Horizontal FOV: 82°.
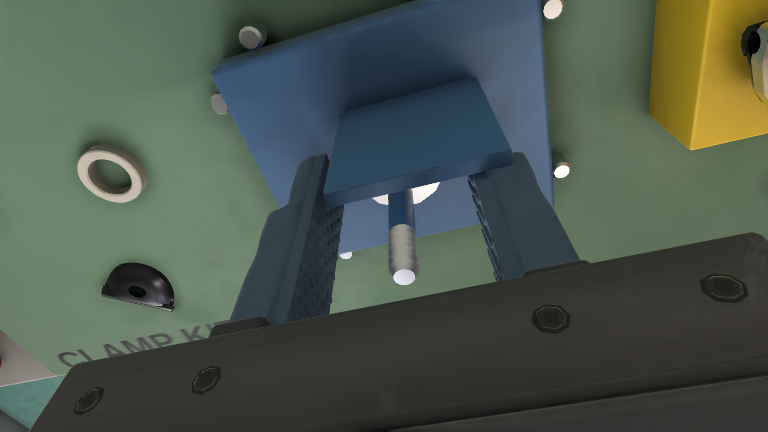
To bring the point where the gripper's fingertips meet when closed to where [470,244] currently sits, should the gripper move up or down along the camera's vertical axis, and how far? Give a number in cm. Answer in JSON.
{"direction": "down", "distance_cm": 3.2}

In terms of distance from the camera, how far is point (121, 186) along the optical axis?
19.3cm

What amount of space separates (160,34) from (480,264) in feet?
0.55

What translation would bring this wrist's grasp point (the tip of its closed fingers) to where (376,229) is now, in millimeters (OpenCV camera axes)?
(-8, 24, 37)

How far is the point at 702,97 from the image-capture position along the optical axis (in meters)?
0.14

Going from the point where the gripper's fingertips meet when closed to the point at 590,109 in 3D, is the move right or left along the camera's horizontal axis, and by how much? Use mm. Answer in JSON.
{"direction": "right", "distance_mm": 75}

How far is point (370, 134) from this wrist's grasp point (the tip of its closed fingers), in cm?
1.9

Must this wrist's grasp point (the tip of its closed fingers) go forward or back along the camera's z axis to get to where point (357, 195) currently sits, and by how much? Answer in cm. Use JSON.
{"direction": "back", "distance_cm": 3.6}

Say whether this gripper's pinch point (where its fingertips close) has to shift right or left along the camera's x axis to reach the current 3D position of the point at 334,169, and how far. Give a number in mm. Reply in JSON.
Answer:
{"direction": "left", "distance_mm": 18}

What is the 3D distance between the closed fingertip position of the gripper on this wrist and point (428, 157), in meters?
0.04

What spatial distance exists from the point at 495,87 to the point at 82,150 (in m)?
0.17

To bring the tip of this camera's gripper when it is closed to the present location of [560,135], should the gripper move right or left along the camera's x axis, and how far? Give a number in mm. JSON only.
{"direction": "right", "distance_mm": 66}

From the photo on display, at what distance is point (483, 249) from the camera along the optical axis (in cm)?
21.3

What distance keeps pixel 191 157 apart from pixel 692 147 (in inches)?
7.34

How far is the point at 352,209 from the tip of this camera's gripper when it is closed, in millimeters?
39

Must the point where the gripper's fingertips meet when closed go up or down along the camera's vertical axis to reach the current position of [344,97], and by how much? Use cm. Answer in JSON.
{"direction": "up", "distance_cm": 2.3}

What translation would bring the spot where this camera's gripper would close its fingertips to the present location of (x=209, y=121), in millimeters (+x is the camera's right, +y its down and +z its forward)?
(-73, -19, 23)

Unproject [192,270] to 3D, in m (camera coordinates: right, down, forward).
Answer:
(-0.096, 0.027, 0.222)

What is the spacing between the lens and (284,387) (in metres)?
0.06

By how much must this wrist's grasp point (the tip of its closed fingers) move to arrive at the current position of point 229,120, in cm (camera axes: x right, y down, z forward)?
(-6.5, -1.9, 2.3)
